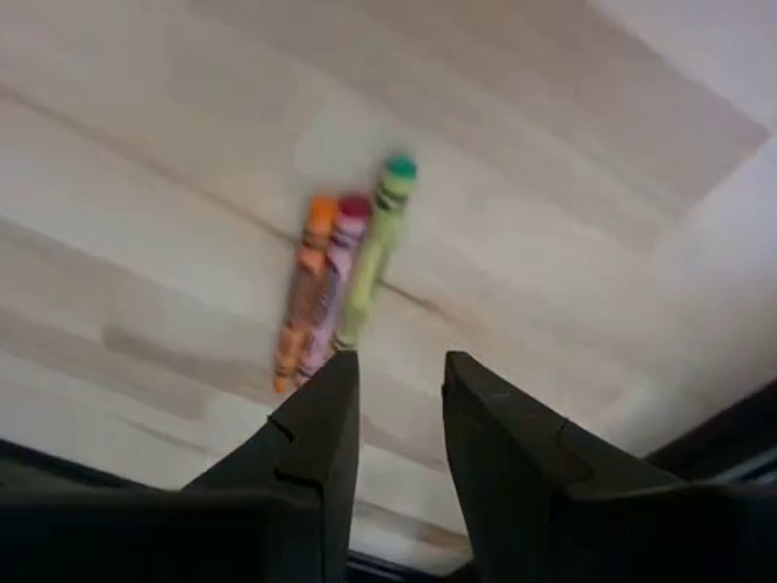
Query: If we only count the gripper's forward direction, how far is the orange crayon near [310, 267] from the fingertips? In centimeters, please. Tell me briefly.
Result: 6.0 cm in the pointing direction.
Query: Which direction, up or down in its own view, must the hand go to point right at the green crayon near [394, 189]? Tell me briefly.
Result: Camera frame says up.
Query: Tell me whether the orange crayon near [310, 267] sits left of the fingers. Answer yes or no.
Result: yes
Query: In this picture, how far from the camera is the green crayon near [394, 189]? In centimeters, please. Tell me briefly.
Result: The camera is 14.6 cm from the green crayon near [394, 189].
